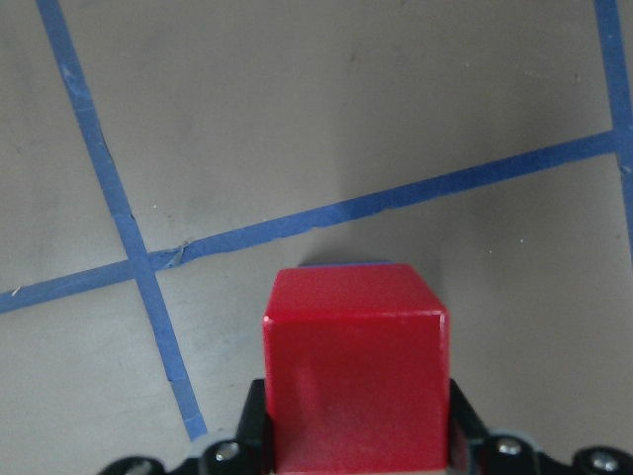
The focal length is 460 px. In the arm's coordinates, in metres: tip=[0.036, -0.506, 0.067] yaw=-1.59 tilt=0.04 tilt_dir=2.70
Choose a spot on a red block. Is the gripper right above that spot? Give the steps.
Red block: pixel (357, 333)
Spot straight below the gripper: (353, 406)
Gap right in the picture ≈ -0.001 m
Gap up in the picture ≈ 0.038 m
Picture right, in the arm's axes = (cos(yaw), sin(yaw)) = (cos(-1.59), sin(-1.59)) = (-0.019, -1.000)
Picture up, in the arm's axes = (-sin(yaw), cos(yaw)) = (1.000, -0.019)
Move = gap right * picture right + gap up * picture up = -0.001 * (-0.019, -1.000) + 0.038 * (1.000, -0.019) = (0.038, 0.000) m
Target = tip + move = (0.036, -0.506) + (0.038, 0.000) = (0.074, -0.506) m
Distance to move = sqrt(0.038^2 + 0.000^2) = 0.038 m
Lined up (within 0.02 m)? 0.038 >= 0.02, so no
